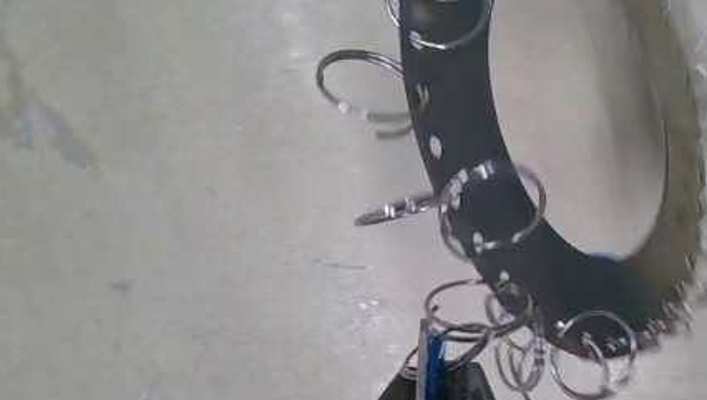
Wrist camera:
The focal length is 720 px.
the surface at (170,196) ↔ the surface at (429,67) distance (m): 0.123
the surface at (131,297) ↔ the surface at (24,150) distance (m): 0.076
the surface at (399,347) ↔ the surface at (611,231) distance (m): 0.101
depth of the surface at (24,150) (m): 0.333
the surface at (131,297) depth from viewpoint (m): 0.332
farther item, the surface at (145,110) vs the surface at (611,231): surface at (145,110)
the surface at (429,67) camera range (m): 0.277
